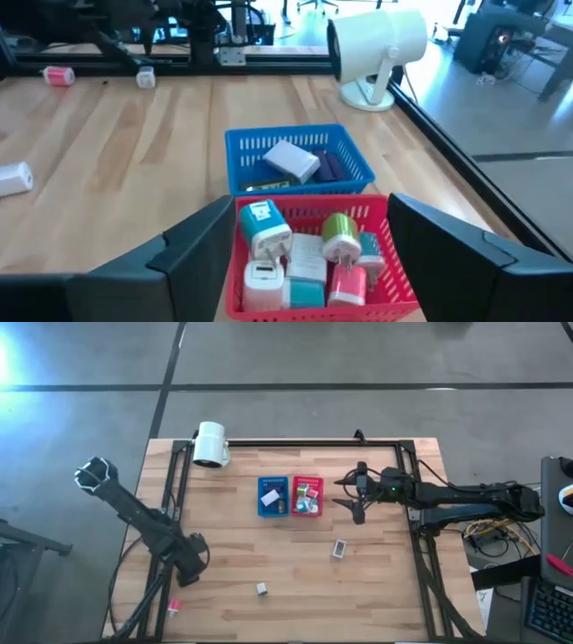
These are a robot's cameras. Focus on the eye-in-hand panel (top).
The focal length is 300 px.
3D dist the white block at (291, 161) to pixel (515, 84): 3.5 metres
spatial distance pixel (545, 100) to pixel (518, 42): 0.7 metres
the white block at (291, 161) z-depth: 0.4 metres
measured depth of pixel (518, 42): 2.9 metres
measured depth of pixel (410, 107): 0.6 metres
